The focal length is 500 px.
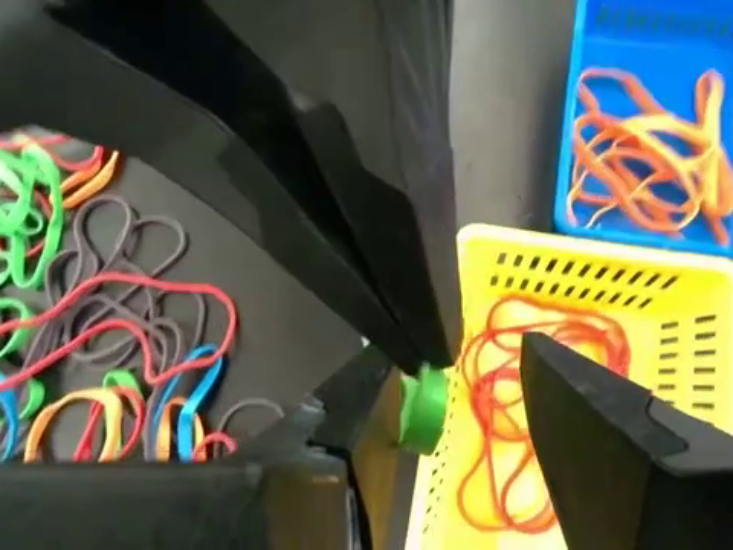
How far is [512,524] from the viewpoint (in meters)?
0.216

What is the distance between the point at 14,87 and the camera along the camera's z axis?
62 mm

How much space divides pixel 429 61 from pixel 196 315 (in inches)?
8.91

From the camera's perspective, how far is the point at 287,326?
0.259 m

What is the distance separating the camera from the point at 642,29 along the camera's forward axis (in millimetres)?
258

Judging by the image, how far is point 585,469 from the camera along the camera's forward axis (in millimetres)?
72

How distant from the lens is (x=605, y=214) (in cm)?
24.0

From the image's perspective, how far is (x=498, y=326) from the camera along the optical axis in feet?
0.782

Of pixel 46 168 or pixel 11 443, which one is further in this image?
pixel 46 168

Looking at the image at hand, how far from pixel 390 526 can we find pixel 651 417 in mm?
193

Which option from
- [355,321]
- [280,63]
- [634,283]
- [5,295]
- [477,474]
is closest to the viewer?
[280,63]

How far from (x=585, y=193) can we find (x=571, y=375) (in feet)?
0.620

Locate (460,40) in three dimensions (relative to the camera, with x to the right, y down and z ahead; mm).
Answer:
(55, -136, 283)

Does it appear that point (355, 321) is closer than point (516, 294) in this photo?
Yes

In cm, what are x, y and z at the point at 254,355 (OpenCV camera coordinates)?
(-5.6, 4.1, 25.8)

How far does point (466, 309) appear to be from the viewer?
232mm

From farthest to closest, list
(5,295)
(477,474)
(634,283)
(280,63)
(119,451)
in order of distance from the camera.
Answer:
(5,295) → (119,451) → (477,474) → (634,283) → (280,63)

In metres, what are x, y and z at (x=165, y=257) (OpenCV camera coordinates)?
(-0.108, -0.010, 0.278)

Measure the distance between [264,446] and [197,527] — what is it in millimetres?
26

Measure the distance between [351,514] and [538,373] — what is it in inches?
1.77

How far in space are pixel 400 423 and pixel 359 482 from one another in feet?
0.103

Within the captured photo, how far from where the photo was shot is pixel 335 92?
2.43 inches

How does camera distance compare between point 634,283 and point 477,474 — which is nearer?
point 634,283
